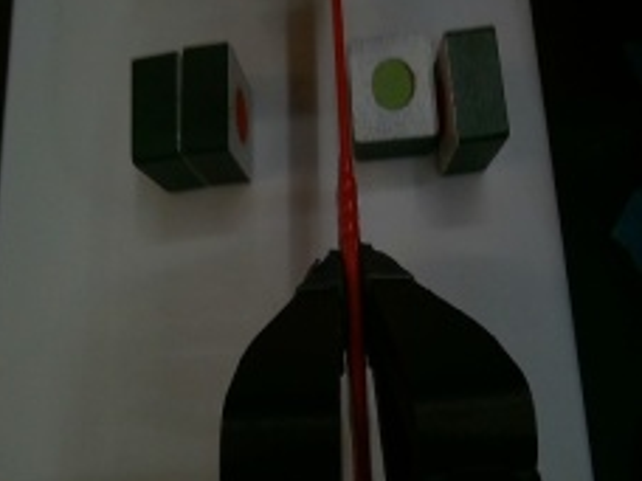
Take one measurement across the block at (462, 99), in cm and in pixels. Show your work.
Physical span ≈ 2.9 cm
Endpoints: (437, 99), (502, 99)
Span in the image = 502 - 437 = 65 px
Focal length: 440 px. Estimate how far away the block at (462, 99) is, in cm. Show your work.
Distance from the camera = focal length · physical span / span in the image = 440 · 2.9 / 65 = 19.6 cm
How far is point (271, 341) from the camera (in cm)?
8.9
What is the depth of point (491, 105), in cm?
19.3
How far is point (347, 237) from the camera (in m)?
0.126
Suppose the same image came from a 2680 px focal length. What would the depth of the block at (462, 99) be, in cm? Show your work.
Distance from the camera = focal length · physical span / span in the image = 2680 · 2.9 / 65 = 119.6 cm
